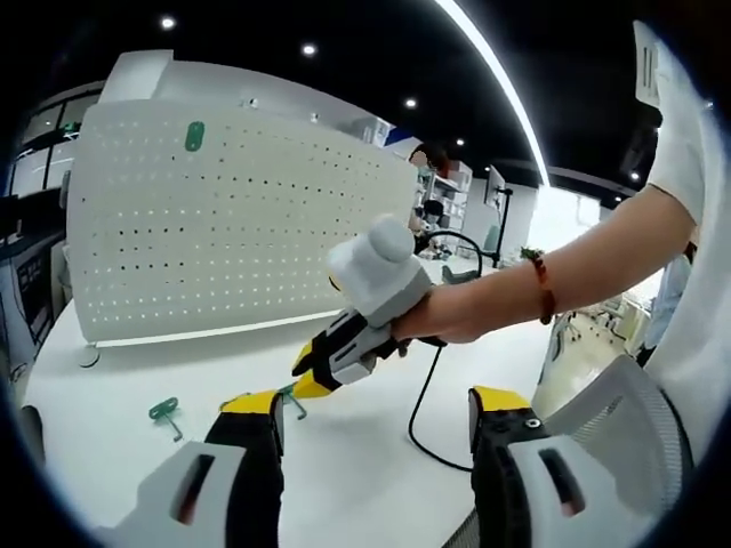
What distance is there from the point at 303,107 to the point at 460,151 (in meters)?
3.374

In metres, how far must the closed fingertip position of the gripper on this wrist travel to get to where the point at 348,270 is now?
0.084

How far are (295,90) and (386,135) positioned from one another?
1354mm

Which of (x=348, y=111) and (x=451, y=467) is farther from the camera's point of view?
(x=348, y=111)

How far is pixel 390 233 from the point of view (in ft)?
0.551

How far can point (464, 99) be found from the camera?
2517 mm

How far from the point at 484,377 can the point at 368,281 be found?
326mm

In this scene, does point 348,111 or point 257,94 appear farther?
point 348,111

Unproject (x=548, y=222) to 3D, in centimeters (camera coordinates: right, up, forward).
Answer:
(403.3, 131.6, 429.6)

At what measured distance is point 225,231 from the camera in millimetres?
312

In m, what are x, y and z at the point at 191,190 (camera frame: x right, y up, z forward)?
(-0.254, 0.127, 0.253)

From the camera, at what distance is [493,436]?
6.3cm

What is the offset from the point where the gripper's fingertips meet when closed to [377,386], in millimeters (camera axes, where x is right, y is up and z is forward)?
(11, -101, 196)

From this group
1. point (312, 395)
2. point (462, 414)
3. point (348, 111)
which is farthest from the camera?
point (348, 111)

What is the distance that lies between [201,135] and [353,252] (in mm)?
296

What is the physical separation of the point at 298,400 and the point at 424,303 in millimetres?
198

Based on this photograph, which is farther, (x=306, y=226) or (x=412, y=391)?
(x=306, y=226)

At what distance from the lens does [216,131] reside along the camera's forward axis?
0.244 metres

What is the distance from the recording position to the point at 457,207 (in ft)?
14.982

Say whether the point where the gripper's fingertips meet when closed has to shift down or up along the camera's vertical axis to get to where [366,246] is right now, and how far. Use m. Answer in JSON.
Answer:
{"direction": "up", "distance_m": 0.074}

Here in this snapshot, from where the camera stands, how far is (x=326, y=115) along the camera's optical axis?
2618mm

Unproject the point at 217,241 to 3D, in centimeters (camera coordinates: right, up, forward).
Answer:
(-23.2, 5.8, 30.8)

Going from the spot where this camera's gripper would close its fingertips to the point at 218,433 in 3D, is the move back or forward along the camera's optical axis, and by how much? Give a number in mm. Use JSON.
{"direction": "back", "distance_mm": 63}

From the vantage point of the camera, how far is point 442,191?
14.369 feet

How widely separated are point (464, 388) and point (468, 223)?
5.397 meters

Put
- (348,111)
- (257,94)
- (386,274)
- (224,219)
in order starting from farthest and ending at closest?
(348,111)
(257,94)
(224,219)
(386,274)

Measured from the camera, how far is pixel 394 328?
0.203 metres
